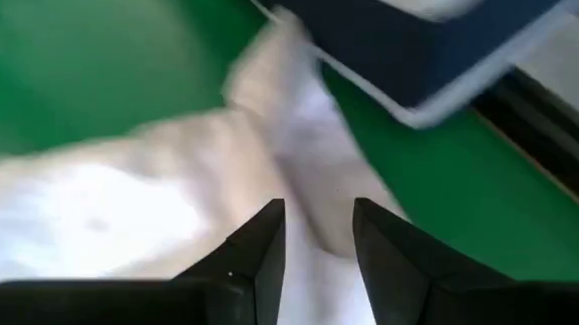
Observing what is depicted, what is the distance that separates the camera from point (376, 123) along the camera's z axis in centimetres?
18.6

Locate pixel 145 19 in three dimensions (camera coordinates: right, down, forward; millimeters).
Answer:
(-120, -118, 268)

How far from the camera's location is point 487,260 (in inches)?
5.78

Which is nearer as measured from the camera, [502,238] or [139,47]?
[502,238]

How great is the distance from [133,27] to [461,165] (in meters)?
0.263

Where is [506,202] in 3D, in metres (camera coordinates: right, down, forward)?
(0.104, 0.019, 0.156)

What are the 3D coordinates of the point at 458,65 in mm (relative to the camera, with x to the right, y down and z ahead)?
(64, -37, 122)

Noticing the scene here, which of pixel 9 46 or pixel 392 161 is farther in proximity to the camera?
pixel 9 46

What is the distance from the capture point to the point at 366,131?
0.610 ft

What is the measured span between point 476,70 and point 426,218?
0.233ft

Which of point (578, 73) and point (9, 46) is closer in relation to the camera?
point (578, 73)

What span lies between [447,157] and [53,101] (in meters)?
0.280

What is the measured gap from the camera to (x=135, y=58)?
0.251 meters

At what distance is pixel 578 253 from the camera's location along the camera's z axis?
14.1 centimetres

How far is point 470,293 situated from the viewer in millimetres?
50

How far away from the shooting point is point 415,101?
137 mm

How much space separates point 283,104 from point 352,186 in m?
0.056

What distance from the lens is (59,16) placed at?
0.291m

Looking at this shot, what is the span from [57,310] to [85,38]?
0.305 meters

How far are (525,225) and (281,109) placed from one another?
129mm

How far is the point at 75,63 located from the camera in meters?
0.263
